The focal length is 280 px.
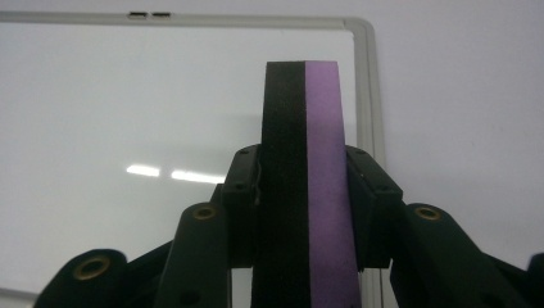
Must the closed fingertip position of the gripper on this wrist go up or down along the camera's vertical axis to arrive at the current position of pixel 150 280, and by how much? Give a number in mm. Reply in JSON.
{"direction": "down", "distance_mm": 23}

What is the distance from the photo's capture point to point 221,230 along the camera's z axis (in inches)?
2.56

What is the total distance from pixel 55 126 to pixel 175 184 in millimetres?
116

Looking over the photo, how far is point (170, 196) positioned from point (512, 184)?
0.725 feet

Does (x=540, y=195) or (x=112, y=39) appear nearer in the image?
(x=540, y=195)

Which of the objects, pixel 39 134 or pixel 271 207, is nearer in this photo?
pixel 271 207

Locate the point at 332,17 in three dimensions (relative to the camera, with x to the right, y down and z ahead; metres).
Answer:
(0.057, -0.127, 0.259)

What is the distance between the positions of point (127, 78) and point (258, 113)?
121mm

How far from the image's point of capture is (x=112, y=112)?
0.718ft

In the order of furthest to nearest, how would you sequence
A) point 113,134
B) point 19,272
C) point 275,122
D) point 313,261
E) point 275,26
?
1. point 275,26
2. point 113,134
3. point 19,272
4. point 275,122
5. point 313,261

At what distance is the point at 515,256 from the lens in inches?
6.17

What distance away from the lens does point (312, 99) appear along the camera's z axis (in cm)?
12.2

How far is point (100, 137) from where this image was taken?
0.208 m

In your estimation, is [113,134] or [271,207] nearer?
[271,207]

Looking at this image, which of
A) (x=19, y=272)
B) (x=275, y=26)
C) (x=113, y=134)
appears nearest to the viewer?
(x=19, y=272)

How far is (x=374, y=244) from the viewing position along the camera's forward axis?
78 millimetres

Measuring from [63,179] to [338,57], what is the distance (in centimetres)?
22.8

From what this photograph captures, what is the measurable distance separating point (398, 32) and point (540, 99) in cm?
12.0

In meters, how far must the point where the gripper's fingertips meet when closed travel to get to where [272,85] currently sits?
0.043

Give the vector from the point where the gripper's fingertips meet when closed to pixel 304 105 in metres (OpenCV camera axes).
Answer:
(0.005, -0.027, 0.006)

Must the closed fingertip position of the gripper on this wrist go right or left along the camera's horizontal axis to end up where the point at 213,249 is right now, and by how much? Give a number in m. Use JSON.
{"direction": "left", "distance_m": 0.021}

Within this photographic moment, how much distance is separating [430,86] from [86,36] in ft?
1.036

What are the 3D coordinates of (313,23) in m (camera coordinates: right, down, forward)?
(0.039, -0.120, 0.256)

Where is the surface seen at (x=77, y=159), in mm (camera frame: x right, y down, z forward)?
(-140, 4, 199)

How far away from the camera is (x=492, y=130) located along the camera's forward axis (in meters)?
0.198

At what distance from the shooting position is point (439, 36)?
24.9 cm

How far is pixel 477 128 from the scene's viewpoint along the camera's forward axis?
0.654 ft
